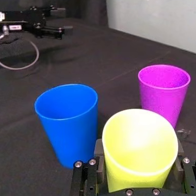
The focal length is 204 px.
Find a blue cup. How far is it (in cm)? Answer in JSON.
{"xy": [67, 122], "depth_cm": 18.1}
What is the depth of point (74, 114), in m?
0.255
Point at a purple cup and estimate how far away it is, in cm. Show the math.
Pixel: (163, 91)
Endpoints: (139, 85), (184, 99)
Size in the image = √((184 − 139)² + (99 − 85)²) = 47 px
Physical size ≈ 5.7 cm
Distance = focal length × physical size / size in the image = 204 × 5.7 / 47 = 24.7 cm
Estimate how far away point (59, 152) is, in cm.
21.6
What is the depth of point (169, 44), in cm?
90.6
